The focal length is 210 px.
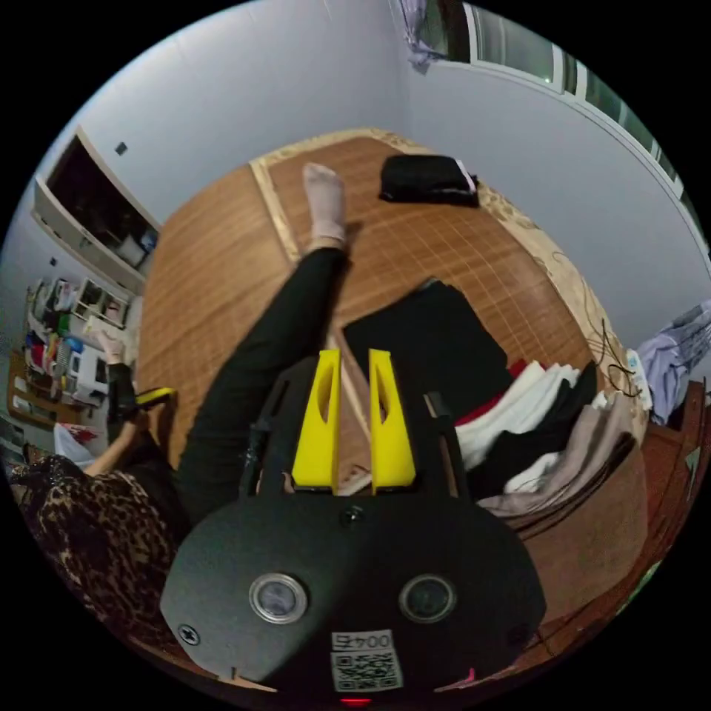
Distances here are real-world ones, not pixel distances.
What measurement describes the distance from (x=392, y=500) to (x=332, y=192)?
22.73 inches

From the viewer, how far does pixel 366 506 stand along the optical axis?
0.154 feet

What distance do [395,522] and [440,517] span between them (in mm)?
13

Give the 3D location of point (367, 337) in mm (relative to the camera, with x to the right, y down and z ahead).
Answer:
(26, -49, 432)

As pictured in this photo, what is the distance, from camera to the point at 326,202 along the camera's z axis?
41.8 centimetres

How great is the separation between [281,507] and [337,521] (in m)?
0.016

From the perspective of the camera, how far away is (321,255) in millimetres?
451

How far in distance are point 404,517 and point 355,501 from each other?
14 mm

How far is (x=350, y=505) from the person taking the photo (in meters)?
0.047

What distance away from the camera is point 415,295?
1.437 ft

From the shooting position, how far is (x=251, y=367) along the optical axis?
37.3 centimetres

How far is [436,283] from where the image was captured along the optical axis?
17.18 inches

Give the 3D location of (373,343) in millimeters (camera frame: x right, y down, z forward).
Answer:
(37, -36, 422)

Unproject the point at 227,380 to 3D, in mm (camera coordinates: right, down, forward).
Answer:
(-253, 39, 361)

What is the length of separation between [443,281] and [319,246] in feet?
1.021

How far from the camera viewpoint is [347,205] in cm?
56.7

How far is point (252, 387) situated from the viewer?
14.35 inches

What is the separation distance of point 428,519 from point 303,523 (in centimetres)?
3.3
